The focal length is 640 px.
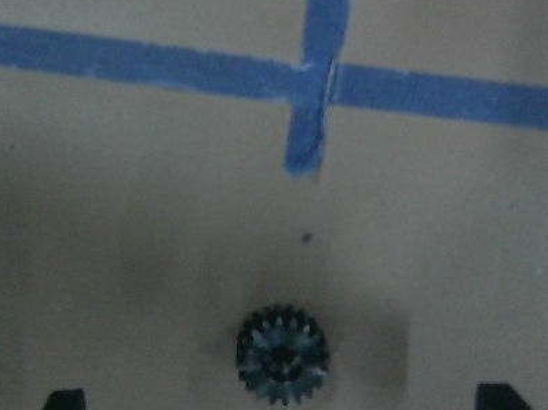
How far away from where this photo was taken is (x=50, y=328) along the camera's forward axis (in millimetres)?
157

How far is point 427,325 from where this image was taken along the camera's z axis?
161 mm

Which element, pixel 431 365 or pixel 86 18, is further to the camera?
pixel 431 365

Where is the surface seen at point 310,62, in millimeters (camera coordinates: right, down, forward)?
(8, -33, 146)

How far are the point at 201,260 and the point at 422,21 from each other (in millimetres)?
76

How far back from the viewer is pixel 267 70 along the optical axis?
0.480 feet

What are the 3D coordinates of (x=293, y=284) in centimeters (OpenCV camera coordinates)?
(0.5, 1.9, 15.7)

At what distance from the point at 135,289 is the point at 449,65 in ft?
0.30

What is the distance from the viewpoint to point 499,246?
157 millimetres

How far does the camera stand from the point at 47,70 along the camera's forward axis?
0.474 ft

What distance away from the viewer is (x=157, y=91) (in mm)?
146

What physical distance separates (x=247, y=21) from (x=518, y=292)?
9.2 cm

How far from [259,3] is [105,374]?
3.88 inches

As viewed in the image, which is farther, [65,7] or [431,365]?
[431,365]

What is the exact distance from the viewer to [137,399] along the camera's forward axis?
16.2 cm

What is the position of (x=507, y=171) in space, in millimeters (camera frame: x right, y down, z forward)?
(55, -8, 153)

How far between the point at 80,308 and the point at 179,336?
25mm

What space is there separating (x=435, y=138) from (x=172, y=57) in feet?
0.21

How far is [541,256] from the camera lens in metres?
0.16

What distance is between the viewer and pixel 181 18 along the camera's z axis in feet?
0.47
